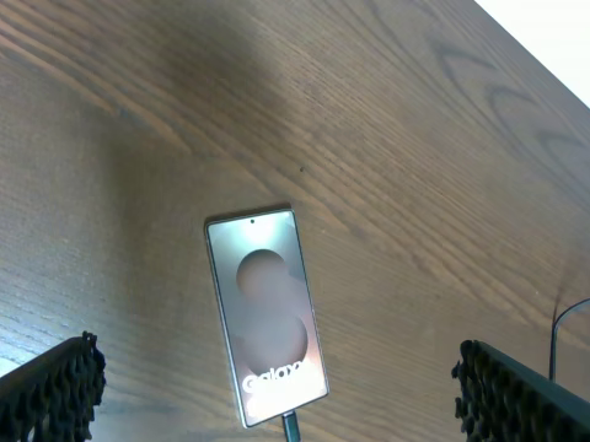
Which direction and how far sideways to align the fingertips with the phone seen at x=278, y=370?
left: 0.8 cm
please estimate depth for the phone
32.3 cm
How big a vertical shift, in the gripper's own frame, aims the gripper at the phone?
down: 17.8 cm
